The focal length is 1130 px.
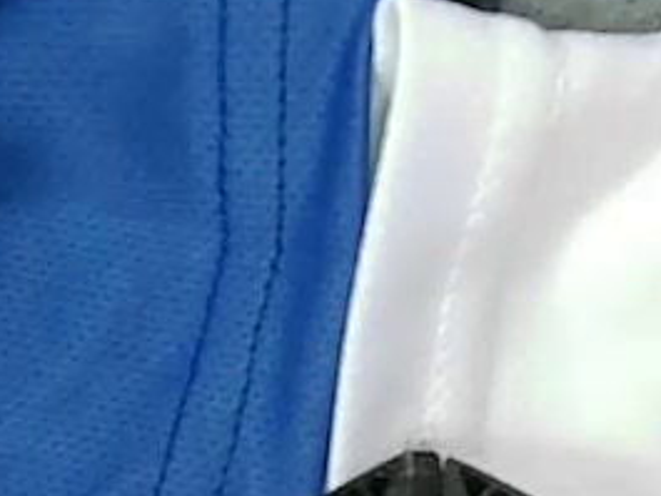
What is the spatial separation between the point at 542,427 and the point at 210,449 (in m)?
0.037

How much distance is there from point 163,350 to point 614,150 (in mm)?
55

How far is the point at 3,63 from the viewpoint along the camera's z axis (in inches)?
5.16

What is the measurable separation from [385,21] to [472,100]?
12 mm

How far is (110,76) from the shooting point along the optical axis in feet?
0.422

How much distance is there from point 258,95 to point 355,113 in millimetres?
11

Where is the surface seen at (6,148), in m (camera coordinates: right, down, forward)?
(-0.035, -0.011, 0.133)

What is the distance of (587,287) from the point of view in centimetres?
12.4

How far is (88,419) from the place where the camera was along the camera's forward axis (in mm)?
131

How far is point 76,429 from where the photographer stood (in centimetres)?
13.1

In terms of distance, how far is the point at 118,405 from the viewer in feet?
0.428

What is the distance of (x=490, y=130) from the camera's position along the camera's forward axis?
0.121 meters

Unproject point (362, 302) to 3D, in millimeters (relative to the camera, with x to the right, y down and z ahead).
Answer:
(3, 6, 124)

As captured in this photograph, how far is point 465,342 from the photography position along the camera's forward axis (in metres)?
0.124

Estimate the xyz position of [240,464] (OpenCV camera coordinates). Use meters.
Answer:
(-0.010, 0.024, 0.126)

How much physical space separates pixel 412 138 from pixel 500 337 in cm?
2.4

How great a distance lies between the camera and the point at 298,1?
123 mm
